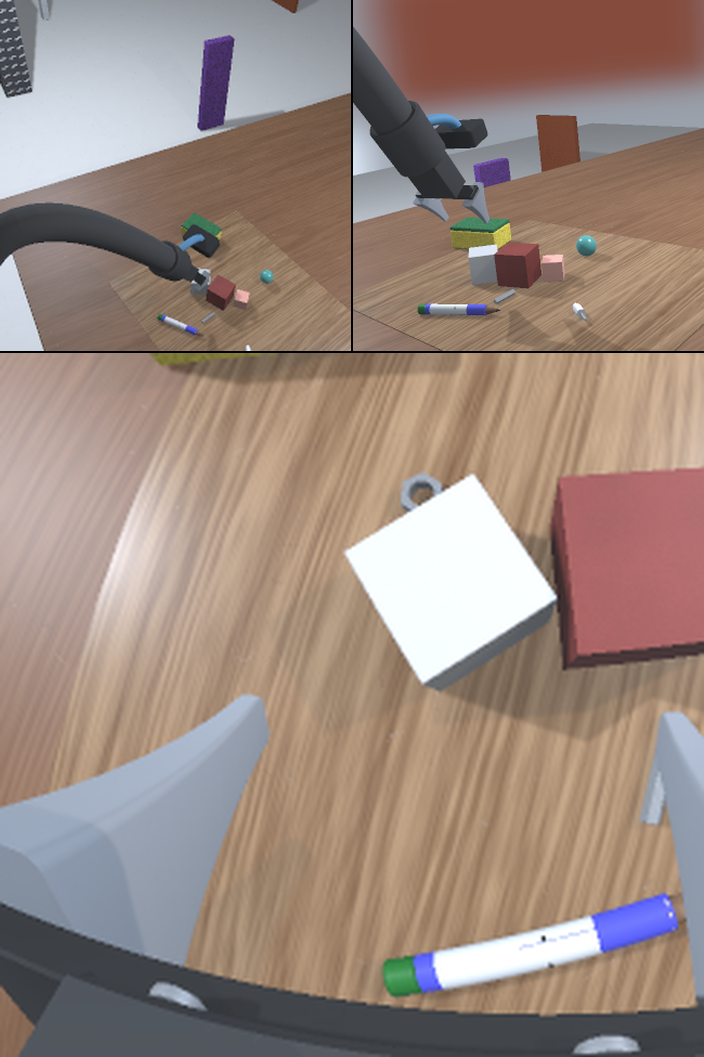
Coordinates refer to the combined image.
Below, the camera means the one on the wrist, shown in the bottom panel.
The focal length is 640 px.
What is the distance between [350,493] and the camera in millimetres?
209

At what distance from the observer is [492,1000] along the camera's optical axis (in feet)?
0.637

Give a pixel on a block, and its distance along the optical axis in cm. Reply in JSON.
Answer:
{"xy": [647, 568], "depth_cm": 14.2}

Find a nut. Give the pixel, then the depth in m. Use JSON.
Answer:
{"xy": [414, 486], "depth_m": 0.199}

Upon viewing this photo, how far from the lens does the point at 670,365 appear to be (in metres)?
0.182

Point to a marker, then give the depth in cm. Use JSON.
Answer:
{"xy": [535, 948], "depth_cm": 17.9}

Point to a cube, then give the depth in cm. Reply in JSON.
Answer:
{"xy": [454, 585], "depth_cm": 15.9}

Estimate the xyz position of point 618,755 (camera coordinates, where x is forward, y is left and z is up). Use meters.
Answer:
(0.186, -0.080, -0.018)

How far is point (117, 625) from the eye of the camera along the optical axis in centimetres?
22.9

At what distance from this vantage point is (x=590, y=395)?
0.189 meters

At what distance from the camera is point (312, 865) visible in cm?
20.9

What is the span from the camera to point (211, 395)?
0.224m

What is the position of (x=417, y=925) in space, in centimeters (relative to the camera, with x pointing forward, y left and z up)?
(20.0, -1.7, -7.2)

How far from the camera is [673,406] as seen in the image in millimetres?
182
